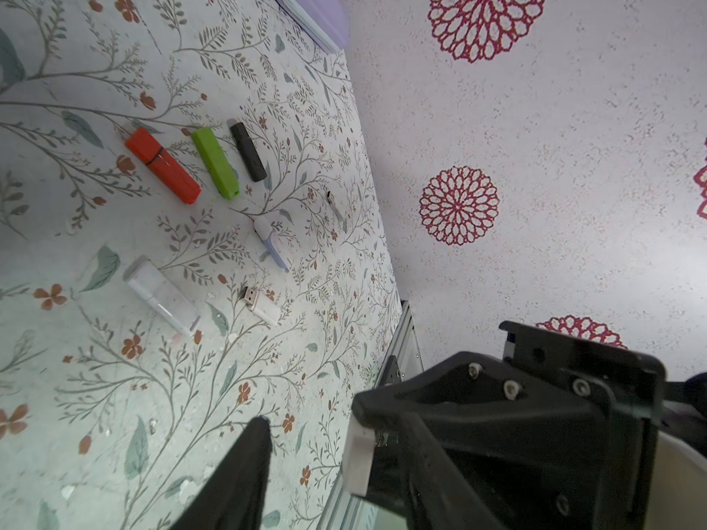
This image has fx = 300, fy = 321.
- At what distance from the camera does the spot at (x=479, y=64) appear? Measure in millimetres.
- 611 mm
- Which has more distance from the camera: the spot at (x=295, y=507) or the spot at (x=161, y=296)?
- the spot at (x=295, y=507)
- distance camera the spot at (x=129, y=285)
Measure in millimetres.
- 177 mm
